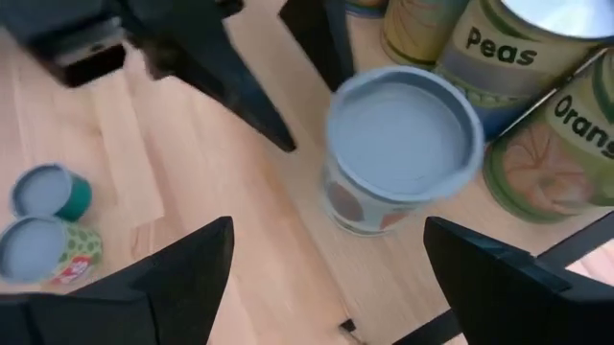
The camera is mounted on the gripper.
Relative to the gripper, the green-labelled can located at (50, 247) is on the left.
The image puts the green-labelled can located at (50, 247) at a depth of 28.7 centimeters.
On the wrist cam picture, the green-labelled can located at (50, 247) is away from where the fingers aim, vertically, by 10.8 centimeters down.
